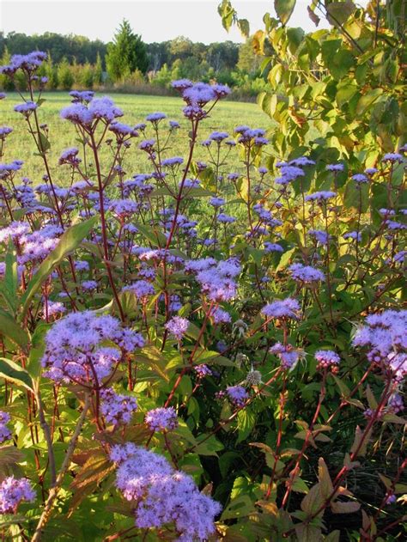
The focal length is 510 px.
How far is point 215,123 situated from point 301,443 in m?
15.2

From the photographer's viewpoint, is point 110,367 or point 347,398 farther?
point 347,398

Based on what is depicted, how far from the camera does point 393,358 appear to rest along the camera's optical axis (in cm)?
131

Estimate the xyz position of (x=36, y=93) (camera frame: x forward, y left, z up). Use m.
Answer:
(23.97, 7.85, 8.36)

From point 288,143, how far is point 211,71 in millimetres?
36460

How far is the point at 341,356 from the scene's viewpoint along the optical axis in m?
2.17

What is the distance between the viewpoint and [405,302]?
2.62m

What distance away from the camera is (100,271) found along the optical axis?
268cm

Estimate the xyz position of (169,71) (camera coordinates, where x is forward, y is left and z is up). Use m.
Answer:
(46.28, 3.08, 18.09)

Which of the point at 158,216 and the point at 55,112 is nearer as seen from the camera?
the point at 158,216

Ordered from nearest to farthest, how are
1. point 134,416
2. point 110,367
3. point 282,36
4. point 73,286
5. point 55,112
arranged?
point 110,367 → point 134,416 → point 73,286 → point 282,36 → point 55,112

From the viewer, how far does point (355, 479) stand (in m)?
2.02

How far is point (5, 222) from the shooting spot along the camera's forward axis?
7.22ft

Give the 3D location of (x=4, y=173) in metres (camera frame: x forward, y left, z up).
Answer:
(3.07, 1.20, 0.59)

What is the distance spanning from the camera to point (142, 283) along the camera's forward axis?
70.4 inches

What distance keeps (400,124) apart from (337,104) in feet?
1.27

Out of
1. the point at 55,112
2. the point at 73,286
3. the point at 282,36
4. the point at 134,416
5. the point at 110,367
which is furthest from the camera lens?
the point at 55,112

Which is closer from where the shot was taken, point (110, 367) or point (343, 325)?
point (110, 367)

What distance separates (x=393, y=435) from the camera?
2162mm

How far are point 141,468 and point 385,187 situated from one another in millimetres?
2311

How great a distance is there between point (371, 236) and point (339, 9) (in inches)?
47.2

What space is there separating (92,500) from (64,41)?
71.2 metres

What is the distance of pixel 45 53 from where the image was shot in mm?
2393
